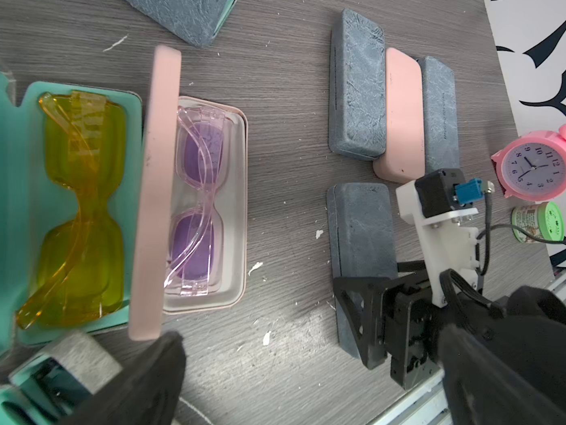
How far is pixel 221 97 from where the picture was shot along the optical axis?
0.264 metres

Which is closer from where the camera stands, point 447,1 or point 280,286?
point 280,286

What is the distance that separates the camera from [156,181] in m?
0.157

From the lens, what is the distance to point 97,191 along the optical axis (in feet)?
0.672

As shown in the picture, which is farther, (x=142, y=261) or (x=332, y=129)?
(x=332, y=129)

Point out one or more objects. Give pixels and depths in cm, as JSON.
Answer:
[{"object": "open pink case", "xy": [236, 212], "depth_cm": 25.7}, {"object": "green tin", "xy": [537, 222], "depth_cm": 41.8}]

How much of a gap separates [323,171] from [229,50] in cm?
15.2

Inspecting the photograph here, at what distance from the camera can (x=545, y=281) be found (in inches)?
18.91

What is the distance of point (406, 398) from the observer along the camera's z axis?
1.036 ft

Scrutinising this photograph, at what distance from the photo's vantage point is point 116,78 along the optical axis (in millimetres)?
230

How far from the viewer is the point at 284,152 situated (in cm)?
28.6

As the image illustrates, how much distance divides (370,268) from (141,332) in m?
0.202

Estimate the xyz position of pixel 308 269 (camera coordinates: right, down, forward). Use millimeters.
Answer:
(27, 53, 282)

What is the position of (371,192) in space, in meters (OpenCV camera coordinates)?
(0.097, -0.021, 0.286)

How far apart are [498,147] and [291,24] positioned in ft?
1.451

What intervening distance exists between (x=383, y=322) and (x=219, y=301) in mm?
135

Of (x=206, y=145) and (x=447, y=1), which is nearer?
(x=206, y=145)

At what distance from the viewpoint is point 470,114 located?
0.443 metres
